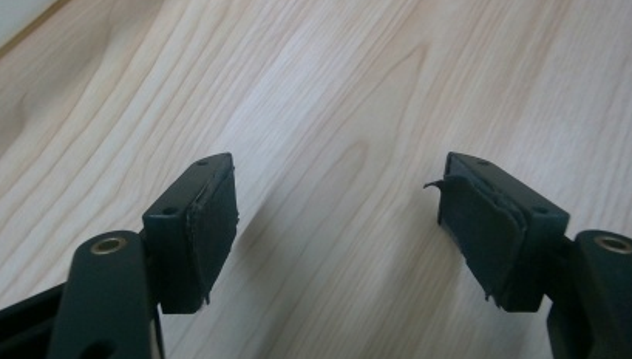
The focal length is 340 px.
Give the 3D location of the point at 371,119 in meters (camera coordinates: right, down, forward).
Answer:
(0.020, -0.022, 0.122)

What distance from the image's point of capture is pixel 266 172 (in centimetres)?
11.7

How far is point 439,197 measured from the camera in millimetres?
110

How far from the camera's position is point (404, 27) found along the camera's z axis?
136 millimetres

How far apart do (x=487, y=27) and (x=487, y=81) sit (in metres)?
0.026

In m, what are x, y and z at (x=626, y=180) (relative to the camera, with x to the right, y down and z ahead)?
(0.100, 0.000, 0.107)

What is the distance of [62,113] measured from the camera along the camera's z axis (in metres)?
0.133

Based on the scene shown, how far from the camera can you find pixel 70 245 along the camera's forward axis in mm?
113

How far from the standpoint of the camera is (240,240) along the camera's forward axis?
109mm

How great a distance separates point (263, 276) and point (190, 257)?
0.041 meters

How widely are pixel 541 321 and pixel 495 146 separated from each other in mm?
55

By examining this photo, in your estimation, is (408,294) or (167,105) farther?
(167,105)

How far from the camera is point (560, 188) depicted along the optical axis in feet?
0.353

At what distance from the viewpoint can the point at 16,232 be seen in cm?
11.6

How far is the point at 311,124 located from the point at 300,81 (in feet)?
0.065

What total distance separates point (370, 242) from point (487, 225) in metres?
0.040

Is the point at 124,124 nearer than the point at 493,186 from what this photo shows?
No

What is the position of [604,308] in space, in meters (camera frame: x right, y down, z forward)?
(0.041, 0.018, 0.047)

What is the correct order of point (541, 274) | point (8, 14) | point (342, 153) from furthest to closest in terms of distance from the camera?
point (8, 14) > point (342, 153) > point (541, 274)

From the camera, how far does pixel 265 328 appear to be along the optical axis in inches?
3.91

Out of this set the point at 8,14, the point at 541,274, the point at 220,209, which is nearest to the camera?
the point at 541,274

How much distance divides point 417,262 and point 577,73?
3.66 inches

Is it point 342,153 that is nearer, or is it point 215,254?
point 215,254
